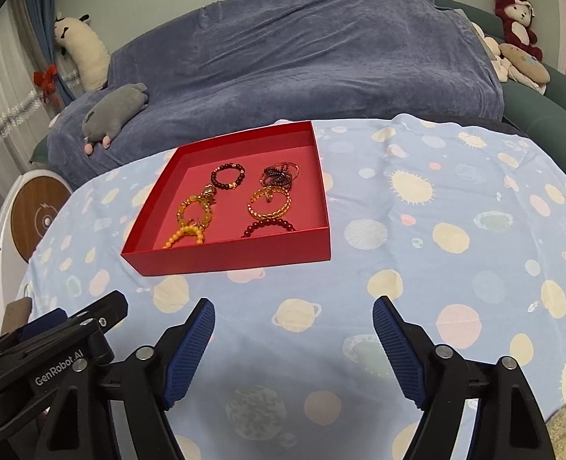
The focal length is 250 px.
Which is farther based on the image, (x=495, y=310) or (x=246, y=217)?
(x=246, y=217)

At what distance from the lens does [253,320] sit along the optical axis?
0.736ft

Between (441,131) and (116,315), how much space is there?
55.4cm

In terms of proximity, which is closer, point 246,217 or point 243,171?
point 246,217

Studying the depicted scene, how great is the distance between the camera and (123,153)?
918mm

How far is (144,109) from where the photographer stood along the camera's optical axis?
1.126 m

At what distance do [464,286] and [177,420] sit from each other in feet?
1.001

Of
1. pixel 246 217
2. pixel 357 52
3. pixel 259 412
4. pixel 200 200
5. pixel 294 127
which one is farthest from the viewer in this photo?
pixel 357 52

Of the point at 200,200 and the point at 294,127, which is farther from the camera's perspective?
the point at 294,127

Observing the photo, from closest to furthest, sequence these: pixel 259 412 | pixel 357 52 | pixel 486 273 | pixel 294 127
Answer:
pixel 259 412, pixel 486 273, pixel 294 127, pixel 357 52

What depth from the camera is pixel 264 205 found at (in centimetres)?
32.9

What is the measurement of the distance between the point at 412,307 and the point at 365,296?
0.154 feet

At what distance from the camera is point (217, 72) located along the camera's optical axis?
1.069m

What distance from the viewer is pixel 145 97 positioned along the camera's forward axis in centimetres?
111.2

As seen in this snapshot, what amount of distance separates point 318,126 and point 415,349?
1.535 feet

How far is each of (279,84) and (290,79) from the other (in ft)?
0.192

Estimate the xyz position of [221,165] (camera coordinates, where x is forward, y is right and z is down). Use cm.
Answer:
(40.8, -10.4, -10.9)

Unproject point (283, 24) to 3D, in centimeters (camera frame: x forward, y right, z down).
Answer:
(95.2, -1.1, -104.5)

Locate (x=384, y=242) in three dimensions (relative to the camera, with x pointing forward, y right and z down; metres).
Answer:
(0.253, 0.108, 0.013)

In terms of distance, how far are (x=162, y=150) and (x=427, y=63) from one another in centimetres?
126.2

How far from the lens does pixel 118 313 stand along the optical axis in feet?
0.418

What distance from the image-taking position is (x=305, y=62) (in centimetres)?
98.0

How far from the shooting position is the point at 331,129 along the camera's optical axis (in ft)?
1.469
